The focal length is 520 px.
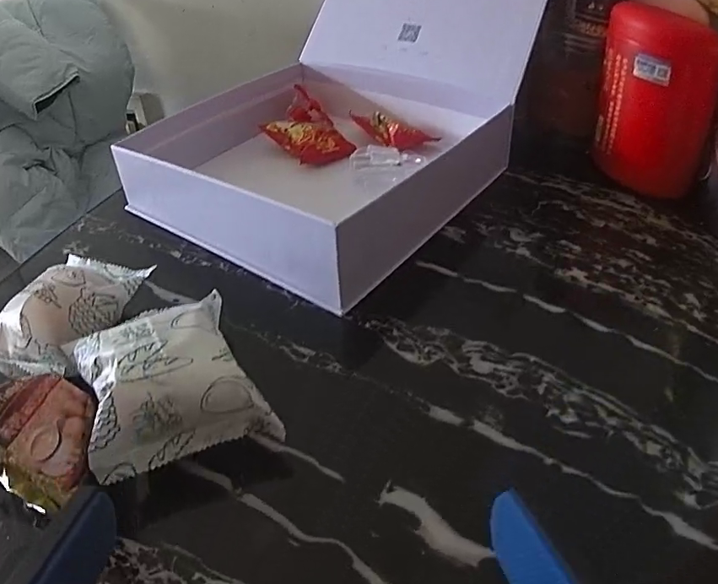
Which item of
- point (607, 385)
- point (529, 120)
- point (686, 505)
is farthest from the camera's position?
point (529, 120)

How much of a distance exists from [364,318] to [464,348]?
5.8 centimetres

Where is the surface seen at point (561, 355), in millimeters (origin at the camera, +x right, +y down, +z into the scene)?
(110, 32, 264)

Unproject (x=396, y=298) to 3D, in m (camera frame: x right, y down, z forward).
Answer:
(0.022, 0.004, 0.301)

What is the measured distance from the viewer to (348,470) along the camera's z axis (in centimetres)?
21.7

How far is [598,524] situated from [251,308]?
218mm

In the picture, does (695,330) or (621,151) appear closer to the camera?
(695,330)

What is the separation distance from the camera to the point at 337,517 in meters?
0.199

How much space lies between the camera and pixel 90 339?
22.0cm

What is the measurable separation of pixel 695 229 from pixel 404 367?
0.288 m

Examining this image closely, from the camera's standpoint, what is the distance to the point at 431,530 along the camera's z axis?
0.194 m

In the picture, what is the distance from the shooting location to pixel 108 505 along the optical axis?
3.83 inches

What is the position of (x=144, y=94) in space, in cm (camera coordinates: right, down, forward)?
(-41.7, -40.8, 92.9)

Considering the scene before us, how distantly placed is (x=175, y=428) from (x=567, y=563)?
6.38 inches

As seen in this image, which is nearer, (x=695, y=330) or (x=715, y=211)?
(x=695, y=330)

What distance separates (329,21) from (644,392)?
1.421 feet

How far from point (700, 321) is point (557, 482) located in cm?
16.7

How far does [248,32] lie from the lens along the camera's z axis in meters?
0.749

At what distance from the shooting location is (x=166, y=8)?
30.60 inches

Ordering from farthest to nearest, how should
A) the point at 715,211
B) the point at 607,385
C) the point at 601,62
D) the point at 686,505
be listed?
the point at 601,62 > the point at 715,211 > the point at 607,385 > the point at 686,505

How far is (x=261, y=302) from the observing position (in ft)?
0.990

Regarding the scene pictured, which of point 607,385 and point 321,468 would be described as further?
point 607,385

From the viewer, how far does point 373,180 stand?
388 mm
